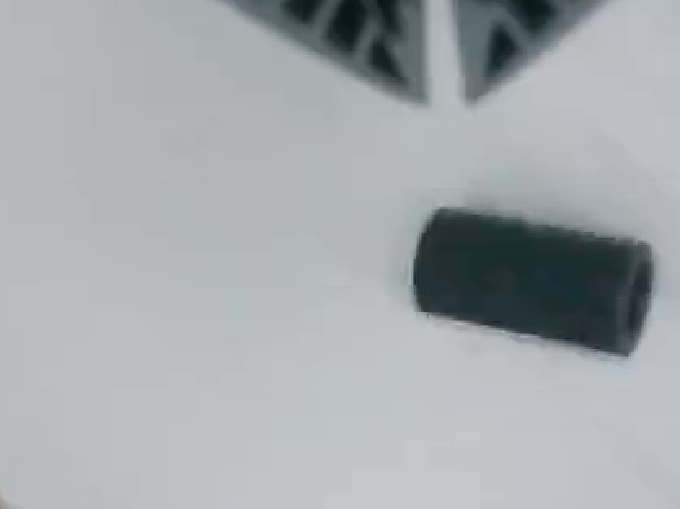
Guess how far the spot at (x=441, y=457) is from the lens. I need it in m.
About 0.250 metres
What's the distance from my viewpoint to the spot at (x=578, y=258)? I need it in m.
About 0.260 metres
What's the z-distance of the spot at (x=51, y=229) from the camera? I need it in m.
About 0.240 metres
